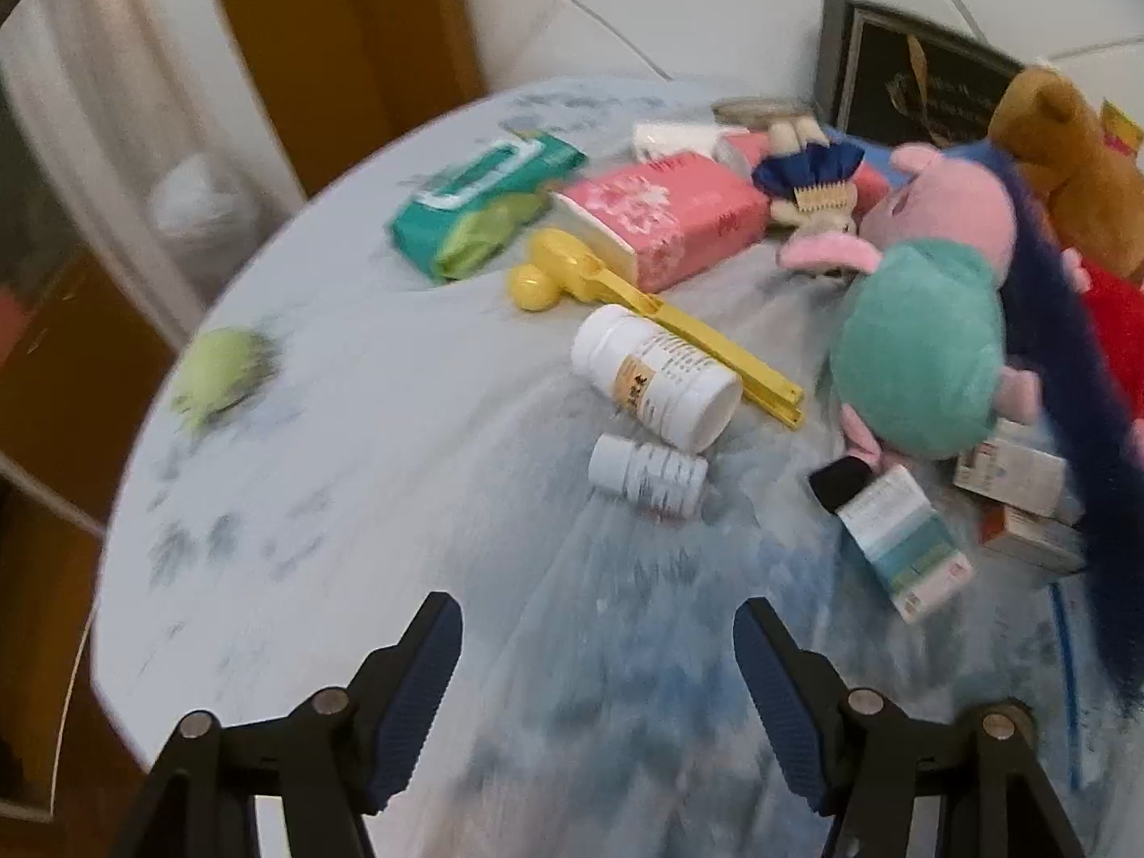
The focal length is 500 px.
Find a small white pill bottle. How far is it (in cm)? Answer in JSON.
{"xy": [647, 471], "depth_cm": 21.2}
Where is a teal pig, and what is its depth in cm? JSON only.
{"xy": [918, 349], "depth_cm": 17.4}
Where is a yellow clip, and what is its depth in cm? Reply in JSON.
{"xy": [660, 316], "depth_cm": 23.1}
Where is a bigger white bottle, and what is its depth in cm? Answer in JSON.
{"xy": [660, 377], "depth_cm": 21.2}
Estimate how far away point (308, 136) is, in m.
0.60
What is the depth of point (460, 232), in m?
0.29
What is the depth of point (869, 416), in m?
0.20
